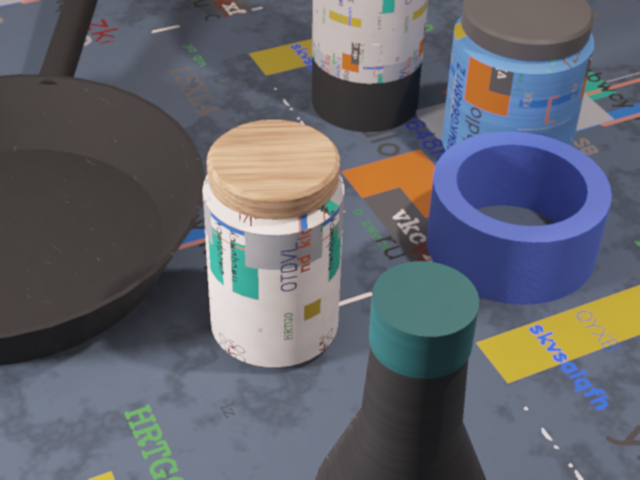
[INFO] viewer distance to the spot at (349,199): 27.8 inches
[INFO] viewer distance to the jar near (518,68): 26.0 inches
[INFO] viewer distance to the spot at (486,91): 26.7 inches
[INFO] viewer distance to the spot at (271,279): 21.6 inches
[INFO] viewer distance to the spot at (122,44): 33.0 inches
[INFO] viewer distance to the spot at (15,319): 24.2 inches
